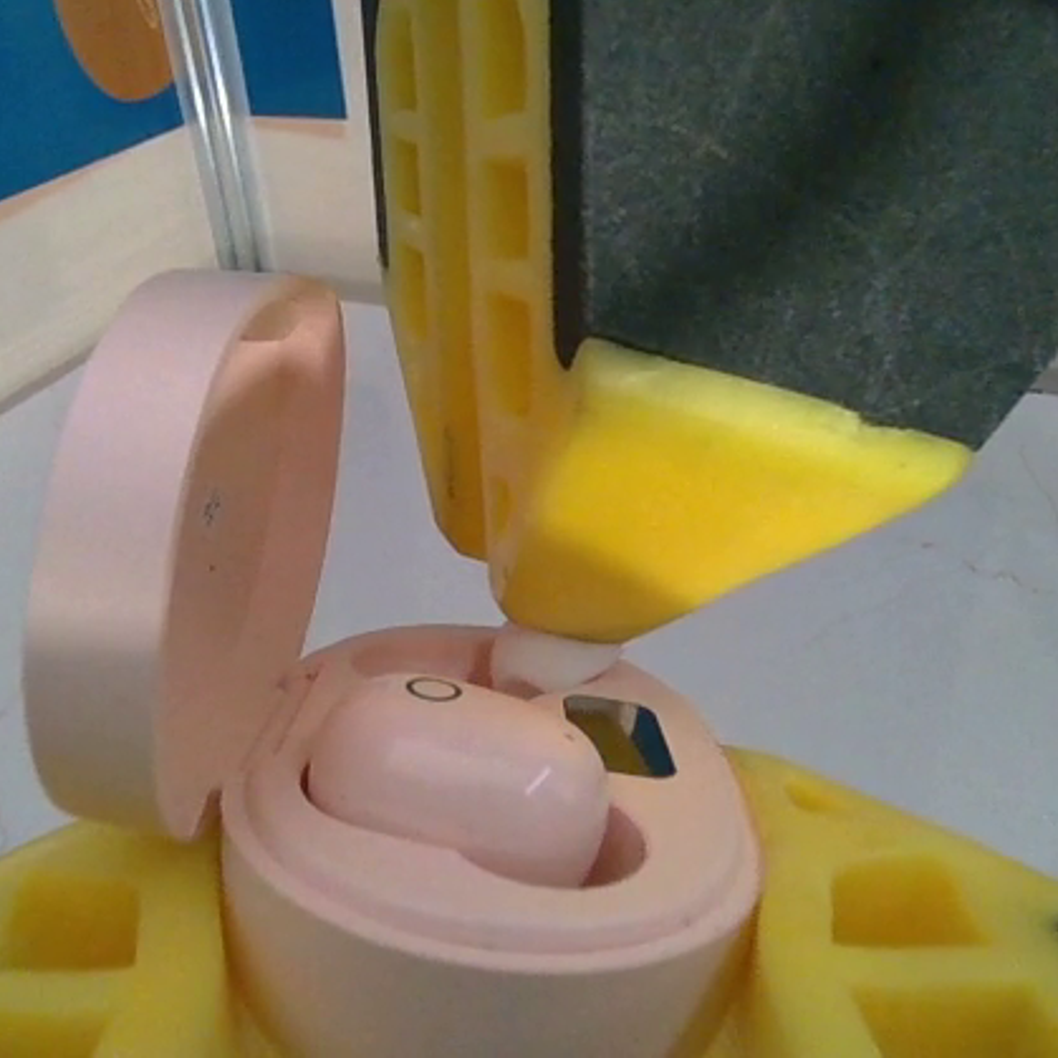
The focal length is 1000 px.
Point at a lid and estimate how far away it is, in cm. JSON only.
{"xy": [127, 622], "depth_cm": 5.2}
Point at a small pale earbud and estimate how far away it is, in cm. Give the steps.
Location: (458, 766)
Opposite edges: (323, 723), (606, 818)
Span in pixels = √((606 - 323)² + (818 - 723)²) = 299 px
True span ≈ 2.0 cm
Depth = focal length · true span / span in pixels = 1000 · 2.0 / 299 = 6.7 cm
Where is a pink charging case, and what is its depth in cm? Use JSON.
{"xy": [178, 705], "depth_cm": 6.1}
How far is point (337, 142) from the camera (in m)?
0.83
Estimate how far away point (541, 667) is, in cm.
9.2
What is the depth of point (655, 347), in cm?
6.5
